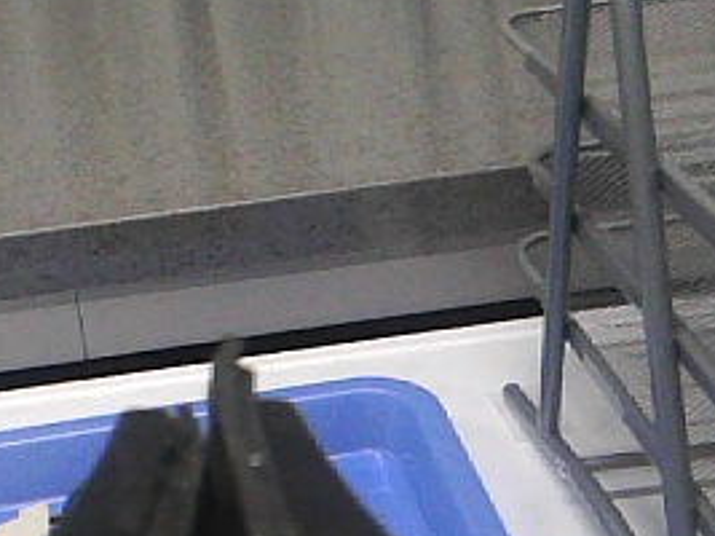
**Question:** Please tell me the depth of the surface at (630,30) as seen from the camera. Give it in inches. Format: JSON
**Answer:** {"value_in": 17.4}

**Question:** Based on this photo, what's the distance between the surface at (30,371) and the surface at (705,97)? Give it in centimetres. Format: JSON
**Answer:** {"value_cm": 39.1}

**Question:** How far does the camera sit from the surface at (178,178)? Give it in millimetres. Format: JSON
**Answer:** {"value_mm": 753}

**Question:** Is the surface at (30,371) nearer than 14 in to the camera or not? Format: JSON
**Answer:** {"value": false}

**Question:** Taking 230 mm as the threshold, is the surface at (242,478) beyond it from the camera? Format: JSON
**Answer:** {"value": false}

